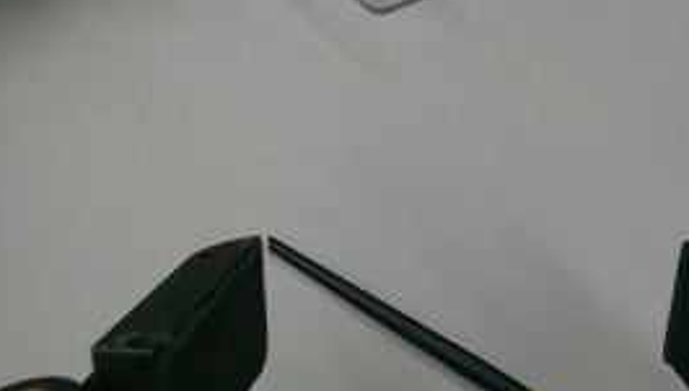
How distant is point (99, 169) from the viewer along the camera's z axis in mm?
248

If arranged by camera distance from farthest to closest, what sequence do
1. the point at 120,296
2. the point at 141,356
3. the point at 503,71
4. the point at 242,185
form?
the point at 503,71
the point at 242,185
the point at 120,296
the point at 141,356

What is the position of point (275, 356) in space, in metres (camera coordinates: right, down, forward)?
(-0.022, 0.053, 0.186)

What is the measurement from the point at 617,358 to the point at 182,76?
0.229m

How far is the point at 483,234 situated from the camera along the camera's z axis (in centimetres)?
21.0

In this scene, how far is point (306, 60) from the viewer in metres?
0.285

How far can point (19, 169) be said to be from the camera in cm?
25.2

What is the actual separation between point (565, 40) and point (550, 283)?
14.9 cm

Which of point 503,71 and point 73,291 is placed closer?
point 73,291

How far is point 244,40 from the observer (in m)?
0.300

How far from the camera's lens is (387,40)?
11.52 inches

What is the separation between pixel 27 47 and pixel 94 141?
86 millimetres

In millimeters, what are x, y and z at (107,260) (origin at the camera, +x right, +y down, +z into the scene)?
(-87, 24, 217)

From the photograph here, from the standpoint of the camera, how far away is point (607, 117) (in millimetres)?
245

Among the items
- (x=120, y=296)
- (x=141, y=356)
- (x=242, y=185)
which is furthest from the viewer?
(x=242, y=185)

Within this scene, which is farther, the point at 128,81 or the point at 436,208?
the point at 128,81

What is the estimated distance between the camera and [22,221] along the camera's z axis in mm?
233

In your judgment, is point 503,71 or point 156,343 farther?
point 503,71

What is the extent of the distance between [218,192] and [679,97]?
8.38 inches

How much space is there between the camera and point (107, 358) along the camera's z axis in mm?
67

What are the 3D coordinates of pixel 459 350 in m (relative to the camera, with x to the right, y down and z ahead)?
(0.037, 0.050, 0.177)

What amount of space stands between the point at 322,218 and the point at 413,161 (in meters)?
0.047

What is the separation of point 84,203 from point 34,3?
0.157 metres
